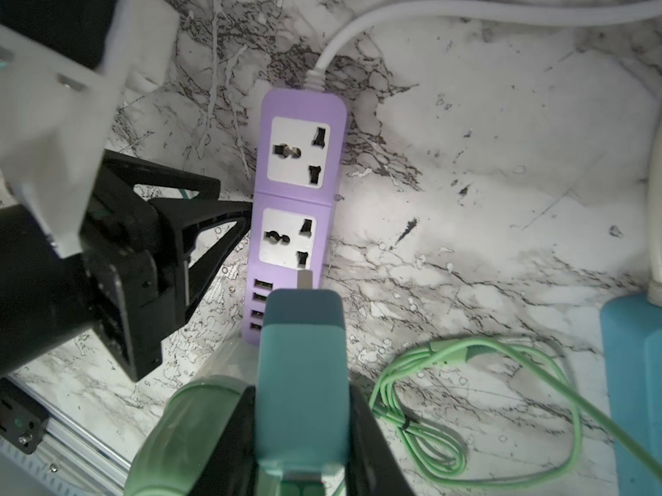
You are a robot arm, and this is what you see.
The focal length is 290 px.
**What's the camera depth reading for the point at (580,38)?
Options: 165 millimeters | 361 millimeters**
165 millimeters

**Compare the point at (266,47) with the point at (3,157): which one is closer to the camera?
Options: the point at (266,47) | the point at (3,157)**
the point at (3,157)

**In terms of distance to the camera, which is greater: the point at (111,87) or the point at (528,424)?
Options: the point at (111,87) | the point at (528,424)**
the point at (528,424)

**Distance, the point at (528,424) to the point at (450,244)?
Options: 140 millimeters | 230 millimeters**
140 millimeters

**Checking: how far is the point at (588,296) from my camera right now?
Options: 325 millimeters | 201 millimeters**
201 millimeters

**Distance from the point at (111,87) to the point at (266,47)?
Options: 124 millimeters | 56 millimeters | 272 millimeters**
124 millimeters

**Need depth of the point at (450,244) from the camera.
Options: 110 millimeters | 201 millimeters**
201 millimeters

